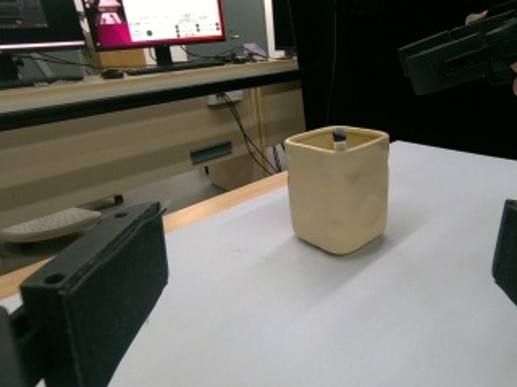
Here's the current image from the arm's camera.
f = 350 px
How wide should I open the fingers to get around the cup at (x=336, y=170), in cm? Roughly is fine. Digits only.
10
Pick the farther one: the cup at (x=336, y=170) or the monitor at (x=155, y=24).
monitor
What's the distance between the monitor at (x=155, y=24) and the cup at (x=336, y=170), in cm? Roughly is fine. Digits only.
161
